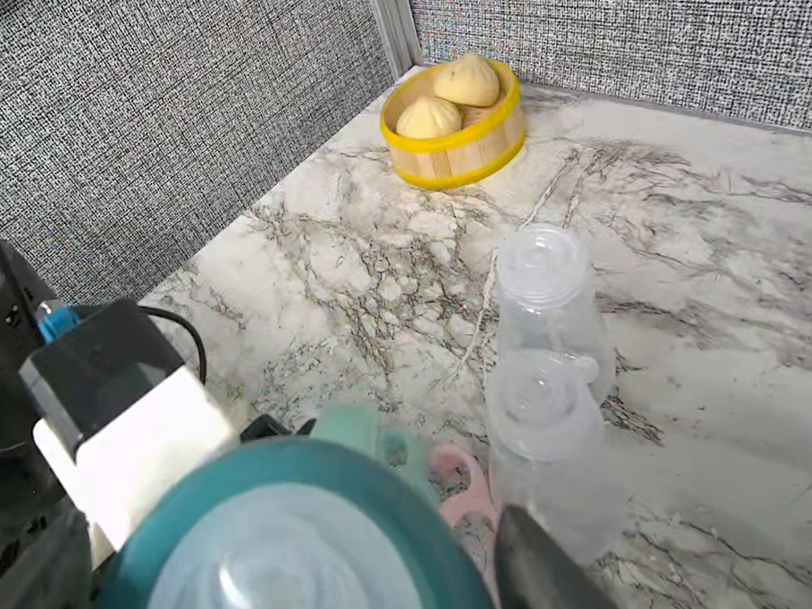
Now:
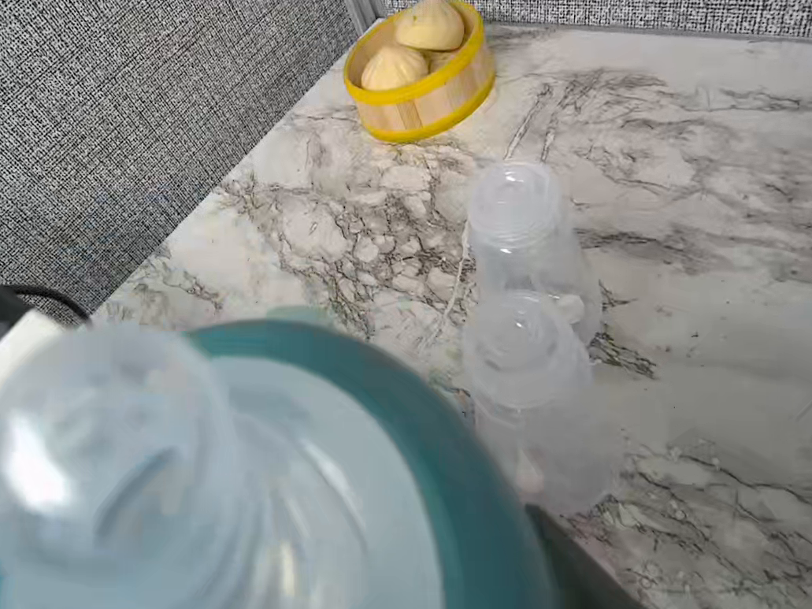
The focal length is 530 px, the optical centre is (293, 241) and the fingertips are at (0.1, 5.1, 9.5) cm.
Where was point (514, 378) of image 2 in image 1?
[532, 432]
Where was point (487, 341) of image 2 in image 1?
[510, 394]
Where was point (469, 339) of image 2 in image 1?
[491, 391]
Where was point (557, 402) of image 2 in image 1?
[570, 459]
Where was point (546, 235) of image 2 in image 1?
[571, 300]
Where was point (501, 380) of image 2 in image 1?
[520, 432]
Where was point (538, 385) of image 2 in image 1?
[554, 441]
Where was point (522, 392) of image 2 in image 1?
[539, 446]
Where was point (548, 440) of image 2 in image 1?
[558, 493]
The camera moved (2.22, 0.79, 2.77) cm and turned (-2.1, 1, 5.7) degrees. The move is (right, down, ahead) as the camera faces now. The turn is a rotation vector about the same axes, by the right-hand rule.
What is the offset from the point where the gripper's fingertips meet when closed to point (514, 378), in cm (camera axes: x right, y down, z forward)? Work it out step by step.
In image 1: (532, 432)
Lens distortion: small
Without the rotation = (532, 432) rotated by (2.1, -1, -5.7) degrees = (535, 385)
Shift in x = 535 − 514 = 21 px
Pixels from centre = 535 − 293 = 242 px
Depth = (focal length × move right − pixels from centre × move ahead) / shift = (530 × 2.22 − 242 × 2.77) / 21 = (1176.6 − 670.34) / 21 = 506.26 / 21 = 24.1 cm
Right of the camera ≈ 10.1 cm
Down from the camera ≈ 5.9 cm
Offset = (right, down, depth) − fingertips = (10.1, 5.9, 24.1) − (0.1, 5.1, 9.5) = (10.0, 0.8, 14.6) cm
Would closing now pinch that exact spot? no
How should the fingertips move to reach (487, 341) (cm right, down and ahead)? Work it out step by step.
In image 1: (510, 394)
Lens distortion: small
Without the rotation = (510, 394) rotated by (2.1, -1, -5.7) degrees = (510, 351)
Shift in x = 510 − 487 = 23 px
Pixels from centre = 510 − 293 = 217 px
Depth = (focal length × move right − pixels from centre × move ahead) / shift = (530 × 2.22 − 217 × 2.77) / 23 = (1176.6 − 601.09) / 23 = 575.51 / 23 = 25.0 cm
Right of the camera ≈ 9.2 cm
Down from the camera ≈ 4.4 cm
Offset = (right, down, depth) − fingertips = (9.2, 4.4, 25.0) − (0.1, 5.1, 9.5) = (9.1, -0.7, 15.5) cm
Would closing now pinch that exact spot? no
